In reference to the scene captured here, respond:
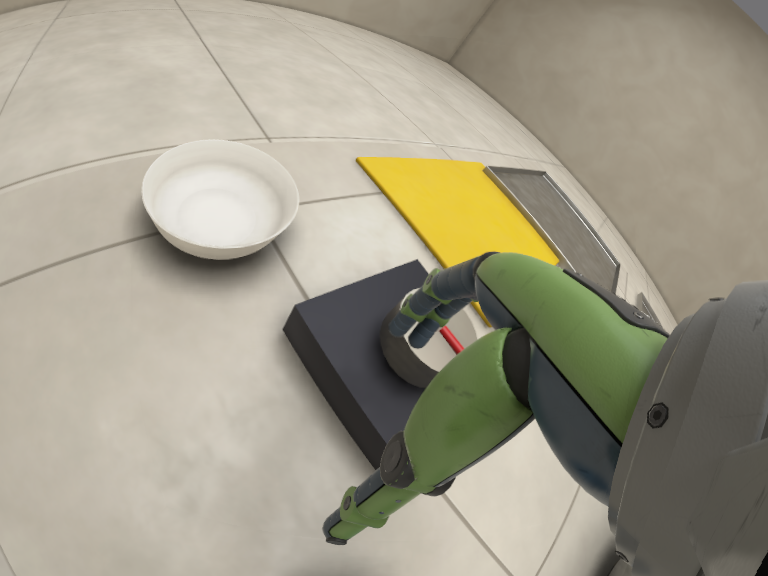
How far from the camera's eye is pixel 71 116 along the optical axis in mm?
348

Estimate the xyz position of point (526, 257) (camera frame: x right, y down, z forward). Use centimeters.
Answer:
(4.9, -1.1, 10.4)

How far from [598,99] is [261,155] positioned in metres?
3.017

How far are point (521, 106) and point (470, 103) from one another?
115.2cm

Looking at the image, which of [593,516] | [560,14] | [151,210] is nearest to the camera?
[151,210]

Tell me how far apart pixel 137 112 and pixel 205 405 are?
0.598 meters

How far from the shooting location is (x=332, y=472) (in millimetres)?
256

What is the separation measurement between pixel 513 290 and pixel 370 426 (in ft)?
0.681

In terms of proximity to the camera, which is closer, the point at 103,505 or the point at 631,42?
the point at 103,505

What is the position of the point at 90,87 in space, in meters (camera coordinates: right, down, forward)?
(-0.658, -0.450, 0.404)

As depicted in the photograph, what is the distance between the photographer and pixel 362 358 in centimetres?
28.3

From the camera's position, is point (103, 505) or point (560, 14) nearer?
point (103, 505)

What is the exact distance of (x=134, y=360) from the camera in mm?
218

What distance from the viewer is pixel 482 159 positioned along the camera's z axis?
96.1 centimetres

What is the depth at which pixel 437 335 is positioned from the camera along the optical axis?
0.282 m

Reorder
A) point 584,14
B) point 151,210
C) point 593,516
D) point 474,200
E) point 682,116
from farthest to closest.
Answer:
point 584,14 > point 682,116 > point 474,200 > point 593,516 > point 151,210

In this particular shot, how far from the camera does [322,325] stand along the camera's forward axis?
0.924ft

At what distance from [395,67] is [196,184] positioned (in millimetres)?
1610

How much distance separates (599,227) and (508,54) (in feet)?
6.542

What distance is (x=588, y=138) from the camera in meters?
2.240

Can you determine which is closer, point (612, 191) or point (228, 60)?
point (228, 60)

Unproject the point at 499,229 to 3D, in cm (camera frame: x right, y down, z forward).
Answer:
(25.6, -13.0, 67.6)

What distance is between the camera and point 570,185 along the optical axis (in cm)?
204.5
